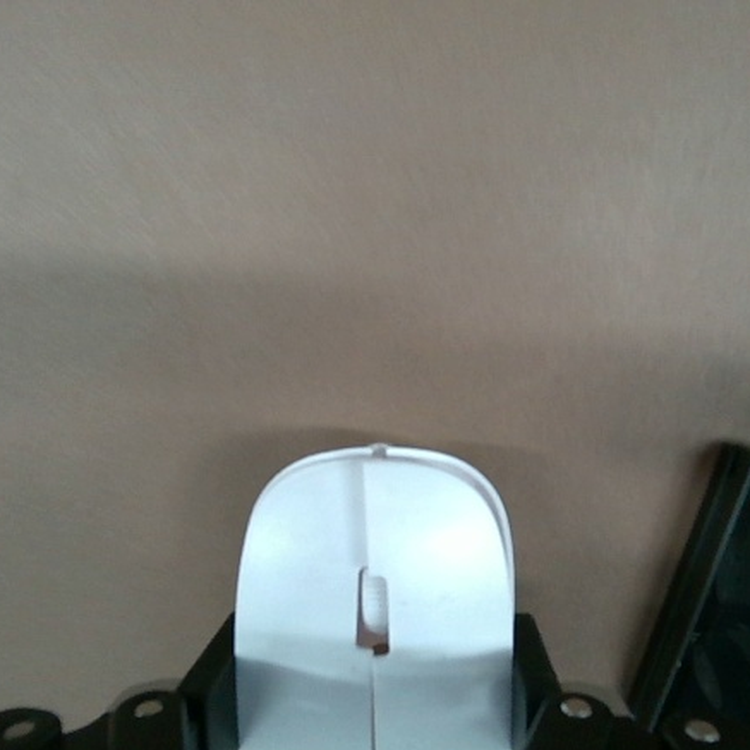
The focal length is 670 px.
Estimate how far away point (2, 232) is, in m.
0.154
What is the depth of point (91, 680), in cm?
17.7
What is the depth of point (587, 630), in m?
0.170
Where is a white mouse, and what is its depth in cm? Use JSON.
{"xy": [373, 627], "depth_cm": 12.9}
